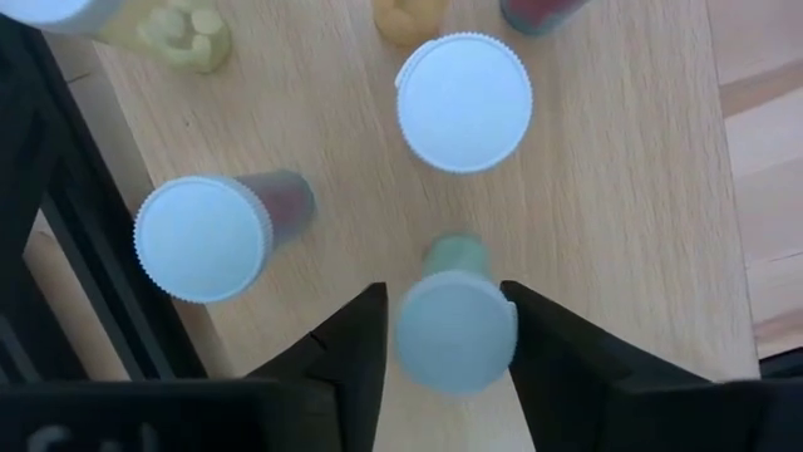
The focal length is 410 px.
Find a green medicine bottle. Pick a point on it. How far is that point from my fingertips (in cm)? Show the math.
Where the fingertips would meet: pixel (443, 301), depth ≈ 11.0 cm
Green medicine bottle: pixel (454, 333), depth ≈ 8.7 cm
Forward = object depth - fingertip depth = 8.7 - 11.0 = -2.3 cm
Right of the fingertips ≈ 0.0 cm
Down from the fingertips ≈ 0.3 cm
Straight-line distance = sqrt(forward^2 + right^2 + down^2) = sqrt((-2.3)^2 + 0.0^2 + 0.3^2) = 2.3 cm
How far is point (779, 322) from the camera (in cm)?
20.7
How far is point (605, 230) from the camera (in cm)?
14.7
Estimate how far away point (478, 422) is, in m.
0.162
